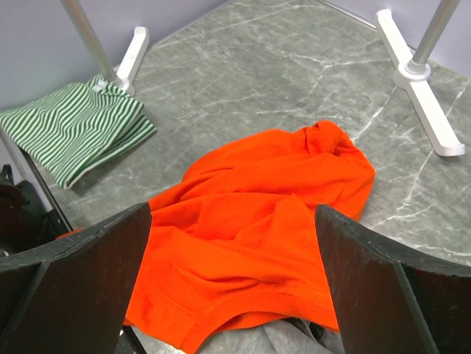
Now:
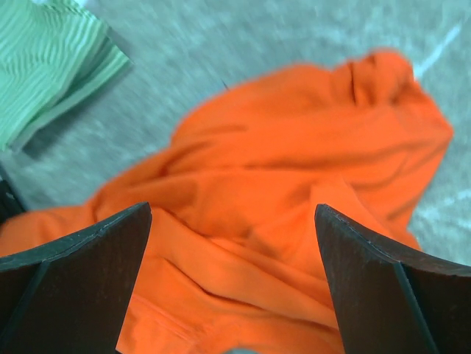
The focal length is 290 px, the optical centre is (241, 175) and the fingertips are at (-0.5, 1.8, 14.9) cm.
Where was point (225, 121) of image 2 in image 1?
[221, 163]
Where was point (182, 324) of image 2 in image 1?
[185, 309]
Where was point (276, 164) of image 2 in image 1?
[254, 190]
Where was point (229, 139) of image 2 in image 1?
[223, 174]
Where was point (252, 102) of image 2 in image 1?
[239, 151]
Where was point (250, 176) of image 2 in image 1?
[237, 197]
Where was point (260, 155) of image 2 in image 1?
[244, 184]
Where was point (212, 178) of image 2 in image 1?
[211, 199]
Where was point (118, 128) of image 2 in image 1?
[143, 173]
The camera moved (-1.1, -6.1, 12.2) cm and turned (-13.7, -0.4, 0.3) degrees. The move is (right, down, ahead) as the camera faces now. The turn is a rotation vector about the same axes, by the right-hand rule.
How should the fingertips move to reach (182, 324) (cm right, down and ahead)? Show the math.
Same point in image 1: (185, 309)
Lens distortion: small
Corrected for the turn = (185, 309) rotated by (13.7, 0.4, -0.3) degrees = (192, 232)
Parallax in y = 232 - 324 = -92 px
Pixels from centre = 232 - 175 = 57 px
Depth = (focal length * move down - pixels from centre * move ahead) / parallax = (290 * (-6.1) - 57 * 12.2) / (-92) = (-1769 - 695.4) / (-92) = -2464.4 / (-92) = 26.8 cm
Right of the camera = (x - centre x) * depth / focal length = (182 - 241) * 26.8 / 290 = -5.5 cm
Down from the camera = (y - centre y) * depth / focal length = (324 - 175) * 26.8 / 290 = 13.8 cm
Offset = (right, down, depth) - fingertips = (-5.5, 13.8, 26.8) - (-0.5, 1.8, 14.9) = (-5.0, 12.0, 11.9) cm
Between the fingers? no
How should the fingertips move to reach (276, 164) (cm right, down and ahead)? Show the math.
Same point in image 1: (254, 190)
Lens distortion: small
Corrected for the turn = (254, 190) rotated by (13.7, 0.4, -0.3) degrees = (256, 120)
Parallax in y = 120 - 164 = -44 px
Pixels from centre = 120 - 175 = -55 px
Depth = (focal length * move down - pixels from centre * move ahead) / parallax = (290 * (-6.1) - (-55) * 12.2) / (-44) = (-1769 - (-671)) / (-44) = -1098 / (-44) = 25.0 cm
Right of the camera = (x - centre x) * depth / focal length = (276 - 241) * 25.0 / 290 = 3.0 cm
Down from the camera = (y - centre y) * depth / focal length = (164 - 175) * 25.0 / 290 = -0.9 cm
Offset = (right, down, depth) - fingertips = (3.0, -0.9, 25.0) - (-0.5, 1.8, 14.9) = (3.5, -2.7, 10.1) cm
Between the fingers? no
